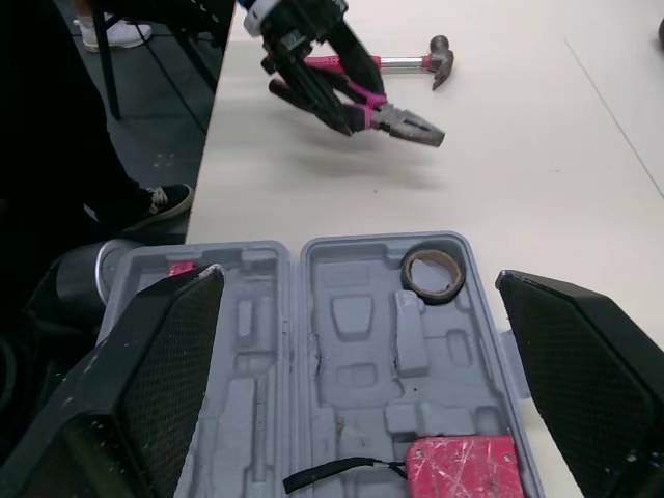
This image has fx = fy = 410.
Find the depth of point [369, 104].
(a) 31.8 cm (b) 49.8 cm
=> (a)
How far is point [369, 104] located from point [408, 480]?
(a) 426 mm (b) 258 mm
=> (b)
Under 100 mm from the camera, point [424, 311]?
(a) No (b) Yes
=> (a)
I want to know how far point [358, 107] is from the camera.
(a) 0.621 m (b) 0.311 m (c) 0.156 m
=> (b)
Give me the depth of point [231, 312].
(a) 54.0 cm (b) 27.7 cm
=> (b)
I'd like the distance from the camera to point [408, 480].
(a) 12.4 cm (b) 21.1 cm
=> (b)
